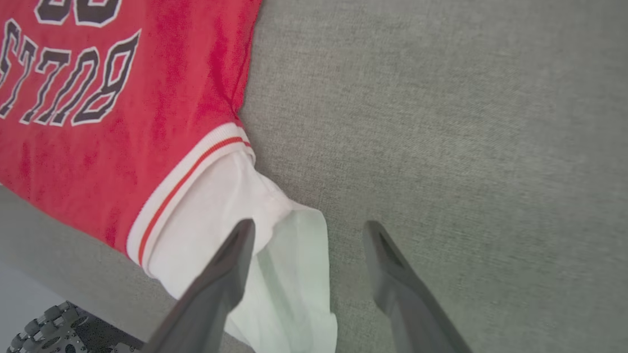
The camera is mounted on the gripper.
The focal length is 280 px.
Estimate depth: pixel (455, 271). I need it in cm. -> about 13.8 centimetres
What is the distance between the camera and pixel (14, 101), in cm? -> about 20.0 centimetres
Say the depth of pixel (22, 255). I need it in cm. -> about 20.4 centimetres
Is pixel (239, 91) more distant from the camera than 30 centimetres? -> no
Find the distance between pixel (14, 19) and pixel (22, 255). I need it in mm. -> about 192 millimetres
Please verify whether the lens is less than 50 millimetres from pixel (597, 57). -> no
